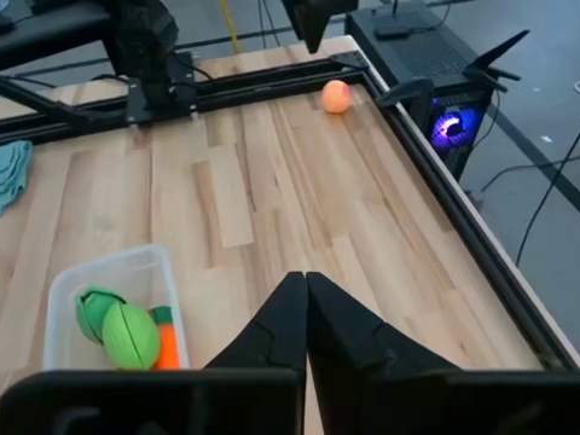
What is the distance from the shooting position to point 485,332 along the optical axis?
42.2cm

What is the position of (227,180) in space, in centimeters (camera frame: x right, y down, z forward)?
(-9.4, -5.5, 58.6)

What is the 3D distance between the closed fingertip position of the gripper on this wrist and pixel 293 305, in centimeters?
2.7

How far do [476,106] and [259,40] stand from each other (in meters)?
1.933

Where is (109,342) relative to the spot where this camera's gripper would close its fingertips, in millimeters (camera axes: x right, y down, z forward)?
(-170, 95, 239)

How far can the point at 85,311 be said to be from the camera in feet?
1.188

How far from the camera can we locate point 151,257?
16.13 inches

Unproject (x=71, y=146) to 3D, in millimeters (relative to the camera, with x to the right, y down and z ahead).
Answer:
(-372, -121, 653)

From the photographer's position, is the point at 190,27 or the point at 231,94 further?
the point at 190,27

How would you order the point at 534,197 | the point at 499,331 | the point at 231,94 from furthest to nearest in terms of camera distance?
1. the point at 534,197
2. the point at 231,94
3. the point at 499,331

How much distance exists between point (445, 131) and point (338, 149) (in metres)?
0.655

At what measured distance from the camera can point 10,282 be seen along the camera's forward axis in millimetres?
483

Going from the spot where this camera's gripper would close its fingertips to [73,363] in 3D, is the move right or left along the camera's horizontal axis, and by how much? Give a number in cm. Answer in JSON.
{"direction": "left", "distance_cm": 21.0}

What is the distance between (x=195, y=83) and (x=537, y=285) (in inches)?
53.05

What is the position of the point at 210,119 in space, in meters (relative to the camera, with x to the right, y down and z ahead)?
(-0.140, -0.173, 0.686)

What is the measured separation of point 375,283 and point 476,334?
0.116 m

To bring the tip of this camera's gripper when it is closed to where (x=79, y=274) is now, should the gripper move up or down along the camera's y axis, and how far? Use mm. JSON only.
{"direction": "down", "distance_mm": 39}

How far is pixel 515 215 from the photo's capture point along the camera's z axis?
1.621 m

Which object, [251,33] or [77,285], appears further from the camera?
[251,33]

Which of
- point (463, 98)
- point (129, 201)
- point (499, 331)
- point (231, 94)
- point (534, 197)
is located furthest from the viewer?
point (534, 197)

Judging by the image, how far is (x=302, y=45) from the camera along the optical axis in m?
0.838

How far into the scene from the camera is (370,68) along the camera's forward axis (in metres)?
0.742

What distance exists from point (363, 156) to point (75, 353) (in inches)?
18.00

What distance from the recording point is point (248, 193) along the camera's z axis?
56.6 centimetres

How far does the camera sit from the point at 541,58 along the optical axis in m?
2.339

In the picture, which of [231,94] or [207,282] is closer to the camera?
[207,282]

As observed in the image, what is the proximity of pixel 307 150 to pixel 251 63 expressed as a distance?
0.966ft
